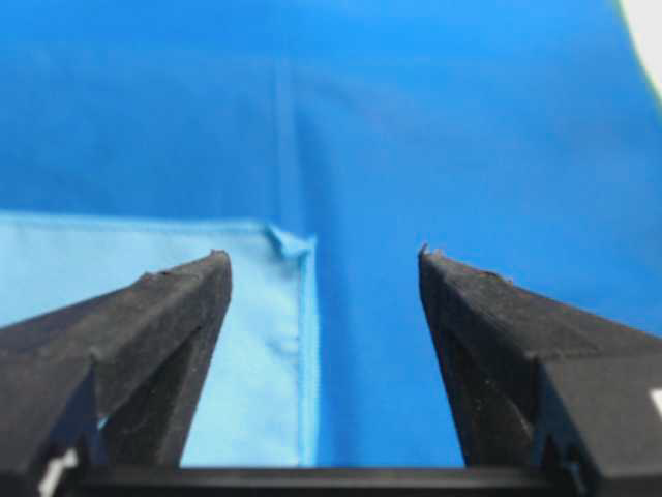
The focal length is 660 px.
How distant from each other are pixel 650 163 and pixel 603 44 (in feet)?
0.363

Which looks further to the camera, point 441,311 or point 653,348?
point 441,311

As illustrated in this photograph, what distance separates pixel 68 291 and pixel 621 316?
0.908 ft

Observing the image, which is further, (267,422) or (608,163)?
(608,163)

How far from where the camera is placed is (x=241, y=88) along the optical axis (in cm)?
40.6

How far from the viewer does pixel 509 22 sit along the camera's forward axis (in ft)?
1.534

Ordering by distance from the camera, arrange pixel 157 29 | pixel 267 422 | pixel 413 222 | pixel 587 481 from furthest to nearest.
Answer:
pixel 157 29 → pixel 413 222 → pixel 267 422 → pixel 587 481

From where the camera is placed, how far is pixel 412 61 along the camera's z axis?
43.4 cm

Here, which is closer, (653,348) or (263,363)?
(653,348)

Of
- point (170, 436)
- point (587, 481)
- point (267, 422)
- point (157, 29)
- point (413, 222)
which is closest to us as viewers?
point (587, 481)

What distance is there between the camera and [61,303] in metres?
0.310

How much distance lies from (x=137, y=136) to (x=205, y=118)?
4.1 cm

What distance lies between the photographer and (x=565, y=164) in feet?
1.298

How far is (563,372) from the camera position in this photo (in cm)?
8.9

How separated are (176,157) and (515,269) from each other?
0.643ft

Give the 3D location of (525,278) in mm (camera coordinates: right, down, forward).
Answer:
(109, 18, 346)

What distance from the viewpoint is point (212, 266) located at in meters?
0.146

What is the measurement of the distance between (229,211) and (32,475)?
0.894ft

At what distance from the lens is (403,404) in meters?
0.300

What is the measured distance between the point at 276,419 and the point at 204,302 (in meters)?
0.161

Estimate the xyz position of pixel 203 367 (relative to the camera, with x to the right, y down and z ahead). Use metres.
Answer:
(-0.025, 0.026, 0.142)

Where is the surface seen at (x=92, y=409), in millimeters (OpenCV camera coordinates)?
(-31, 23, 90)

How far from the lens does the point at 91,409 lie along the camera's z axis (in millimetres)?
90
